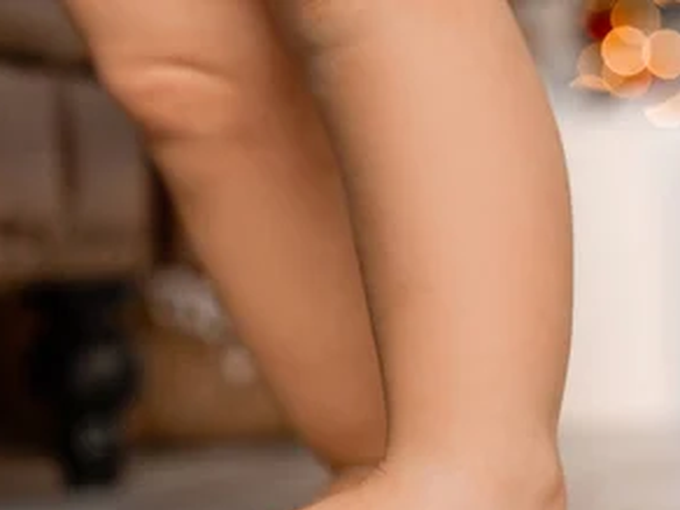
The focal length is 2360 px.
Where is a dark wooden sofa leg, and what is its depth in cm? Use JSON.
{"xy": [87, 376], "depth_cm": 120.7}
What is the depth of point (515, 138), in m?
0.689
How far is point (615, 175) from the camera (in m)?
1.593
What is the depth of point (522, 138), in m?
0.691
